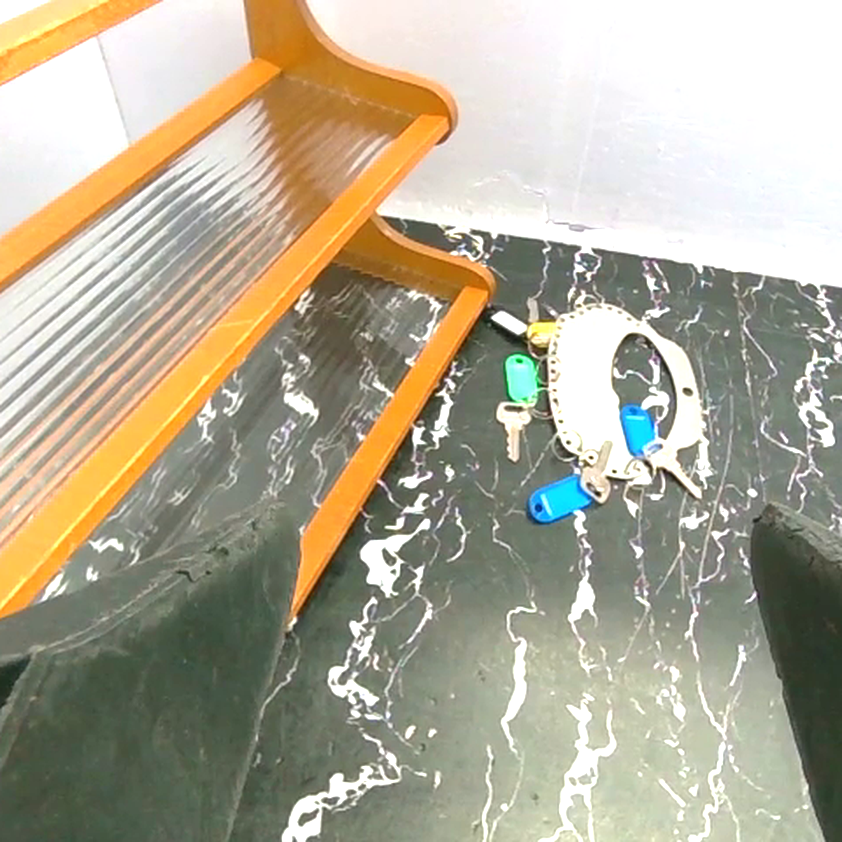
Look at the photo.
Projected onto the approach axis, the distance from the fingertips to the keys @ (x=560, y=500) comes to 8.0 inches.
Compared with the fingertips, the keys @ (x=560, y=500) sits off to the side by 0.7 inches right.
